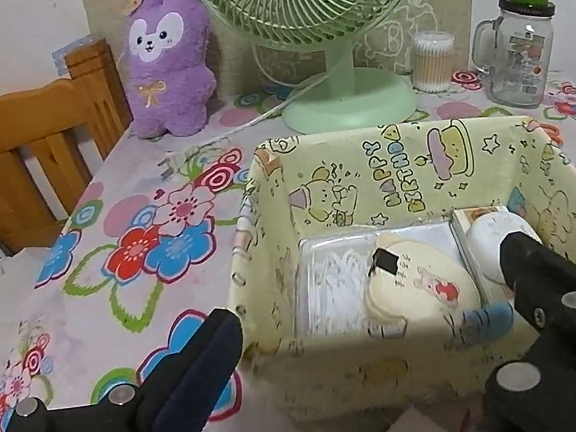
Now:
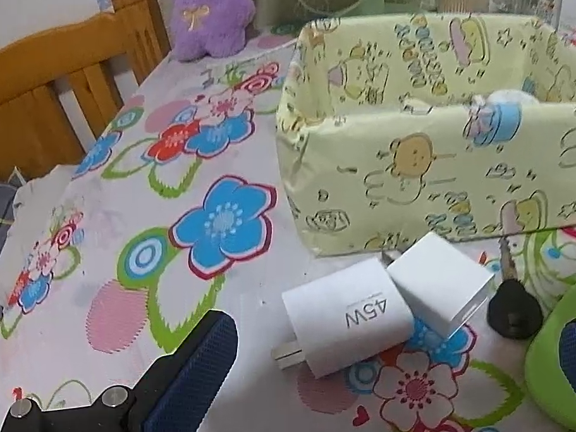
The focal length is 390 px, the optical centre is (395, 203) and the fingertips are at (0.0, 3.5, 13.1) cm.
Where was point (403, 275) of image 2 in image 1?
out of view
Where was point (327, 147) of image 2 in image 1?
[286, 374]
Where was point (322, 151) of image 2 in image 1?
[282, 373]
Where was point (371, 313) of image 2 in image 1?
out of view
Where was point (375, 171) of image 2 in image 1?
[344, 383]
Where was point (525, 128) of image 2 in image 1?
[517, 328]
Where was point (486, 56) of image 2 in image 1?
[470, 168]
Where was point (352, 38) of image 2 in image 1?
[314, 159]
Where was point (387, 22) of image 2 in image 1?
[353, 138]
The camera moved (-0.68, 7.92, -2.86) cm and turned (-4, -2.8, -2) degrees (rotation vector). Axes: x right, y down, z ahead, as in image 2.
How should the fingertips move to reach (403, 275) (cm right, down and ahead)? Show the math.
Same point in image 1: out of view, so can't triangulate
Depth by eye ≈ 20.1 cm
Right of the camera = (x − centre x) × depth ÷ focal length = (403 − 395) × 20.1 ÷ 390 = 0.4 cm
Down from the camera = (y − centre y) × depth ÷ focal length = (275 − 203) × 20.1 ÷ 390 = 3.7 cm
From the fingertips = (right, down, depth) − fingertips = (0.4, 3.7, 20.1) − (0.0, 3.5, 13.1) = (0.4, 0.2, 7.0) cm
Would closing now pinch that exact spot? no
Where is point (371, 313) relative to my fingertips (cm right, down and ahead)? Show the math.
Same point in image 1: out of view, so can't triangulate
Depth by eye ≈ 18.1 cm
Right of the camera ≈ -1.2 cm
Down from the camera ≈ 5.3 cm
From the fingertips = (right, down, depth) − fingertips = (-1.2, 5.3, 18.1) − (0.0, 3.5, 13.1) = (-1.2, 1.8, 5.0) cm
Would closing now pinch that exact spot? no
